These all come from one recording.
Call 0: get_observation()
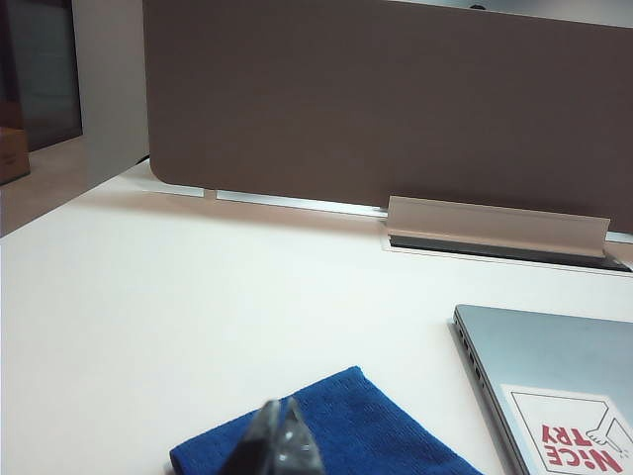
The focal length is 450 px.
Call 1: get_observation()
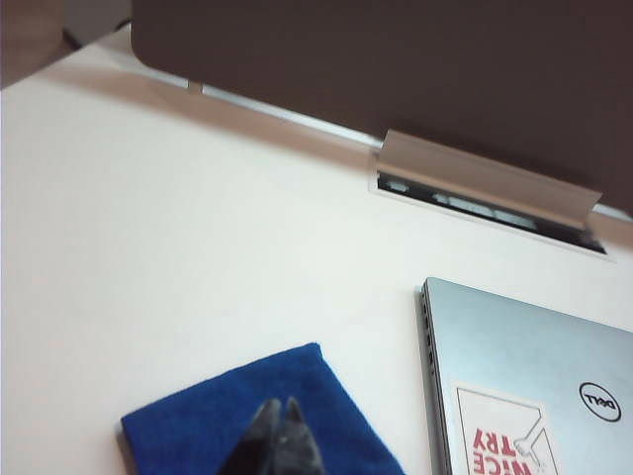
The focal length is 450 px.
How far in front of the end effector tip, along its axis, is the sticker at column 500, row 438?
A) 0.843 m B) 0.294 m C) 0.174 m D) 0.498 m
C) 0.174 m
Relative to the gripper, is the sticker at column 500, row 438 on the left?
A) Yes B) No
B) No
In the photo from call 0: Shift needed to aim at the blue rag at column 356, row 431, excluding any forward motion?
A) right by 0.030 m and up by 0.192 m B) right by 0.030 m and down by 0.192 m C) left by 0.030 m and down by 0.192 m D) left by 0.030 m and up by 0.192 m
B) right by 0.030 m and down by 0.192 m
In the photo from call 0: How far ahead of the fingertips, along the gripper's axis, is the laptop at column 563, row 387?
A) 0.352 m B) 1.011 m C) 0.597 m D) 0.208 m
D) 0.208 m
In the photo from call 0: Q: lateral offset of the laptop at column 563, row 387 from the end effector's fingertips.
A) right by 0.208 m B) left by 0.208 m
A) right by 0.208 m
